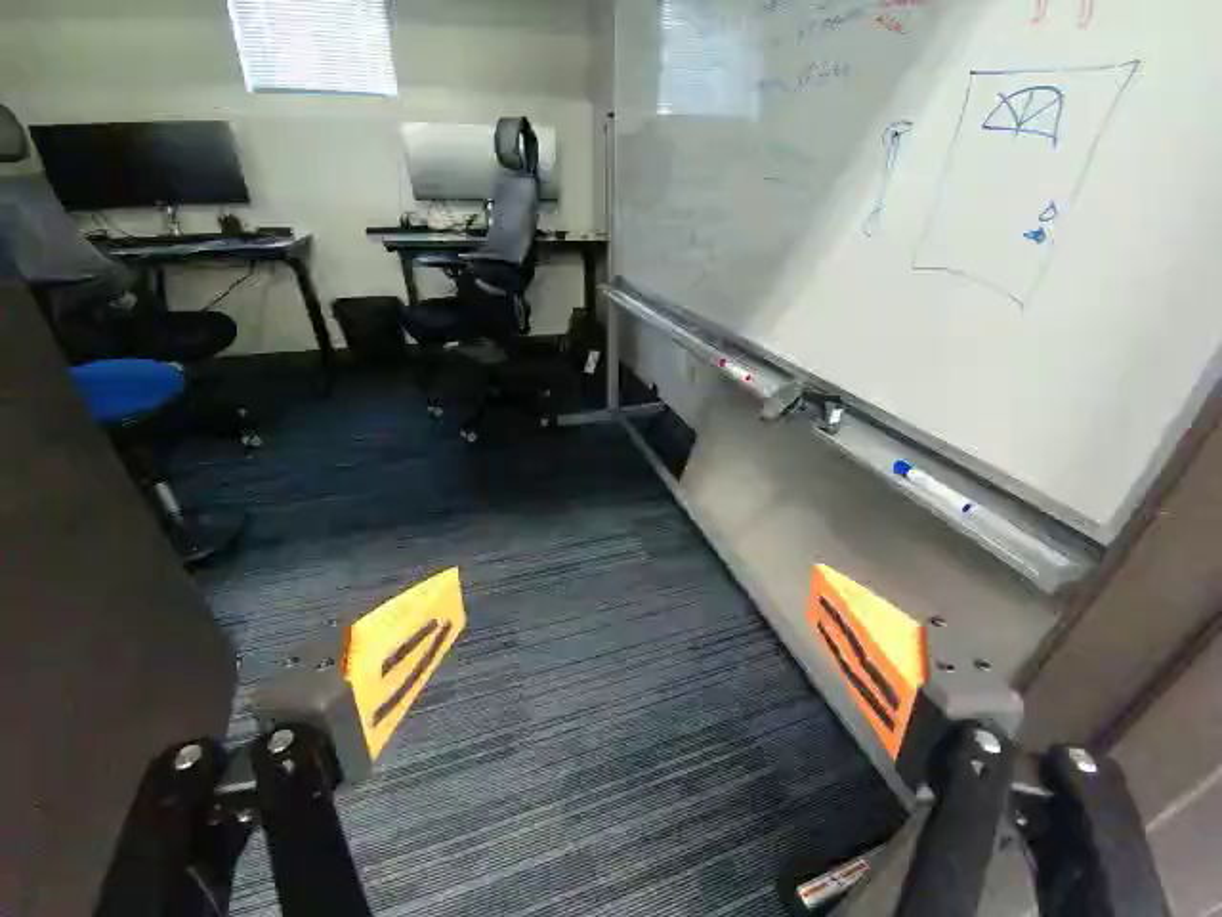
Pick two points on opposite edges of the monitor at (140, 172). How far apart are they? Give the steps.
Physical size ≈ 36.8 cm
Opposite edges: (138, 122), (142, 206)
Size in pixels = sqrt((142 - 138)^2 + (206 - 122)^2) = 84 px
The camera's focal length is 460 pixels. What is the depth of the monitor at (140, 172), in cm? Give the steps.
Depth = focal length * physical size / size in pixels = 460 * 36.8 / 84 = 201.5 cm
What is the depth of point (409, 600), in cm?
15.1
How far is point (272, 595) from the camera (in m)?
1.283
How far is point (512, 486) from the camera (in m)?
1.780
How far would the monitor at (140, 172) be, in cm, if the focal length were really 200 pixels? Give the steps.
Depth = focal length * physical size / size in pixels = 200 * 36.8 / 84 = 87.6 cm
